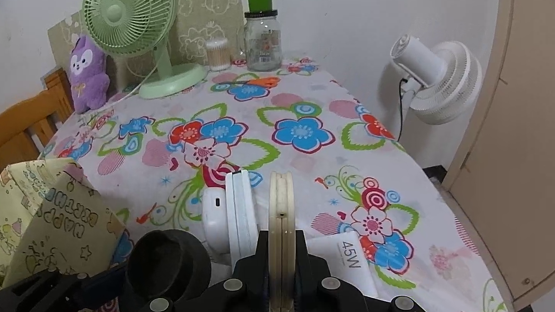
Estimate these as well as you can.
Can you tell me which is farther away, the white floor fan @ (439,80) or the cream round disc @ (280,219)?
the white floor fan

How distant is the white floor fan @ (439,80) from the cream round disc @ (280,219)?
67.4cm

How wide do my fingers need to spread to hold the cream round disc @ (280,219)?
1.0cm

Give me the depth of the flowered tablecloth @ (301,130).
31.1cm

